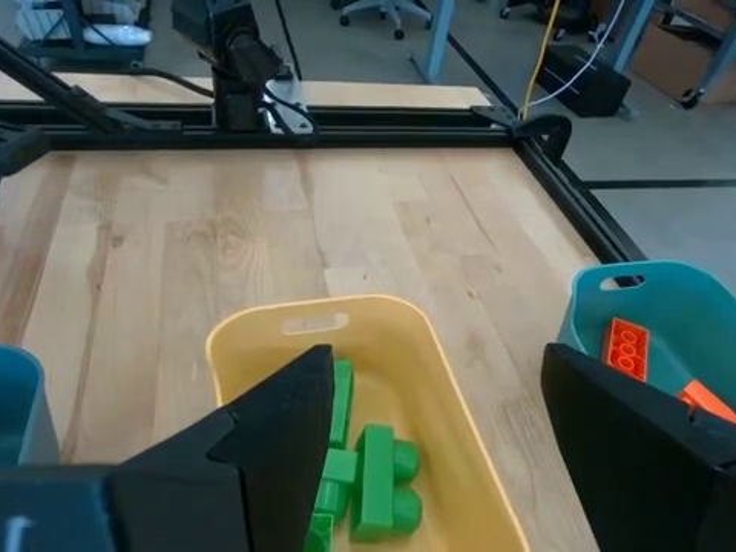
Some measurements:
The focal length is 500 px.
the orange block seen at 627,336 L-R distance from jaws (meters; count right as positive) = 0.19
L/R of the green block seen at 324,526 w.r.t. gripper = left
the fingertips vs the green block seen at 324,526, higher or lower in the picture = higher
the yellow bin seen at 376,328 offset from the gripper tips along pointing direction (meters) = 0.22
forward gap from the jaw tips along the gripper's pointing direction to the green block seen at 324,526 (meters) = 0.11
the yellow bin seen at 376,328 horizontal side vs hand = left
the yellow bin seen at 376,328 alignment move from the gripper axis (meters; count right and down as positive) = (-0.02, 0.10)
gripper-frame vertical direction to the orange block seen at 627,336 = down
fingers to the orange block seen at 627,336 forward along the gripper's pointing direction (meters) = 0.28
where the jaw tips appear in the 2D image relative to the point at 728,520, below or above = above
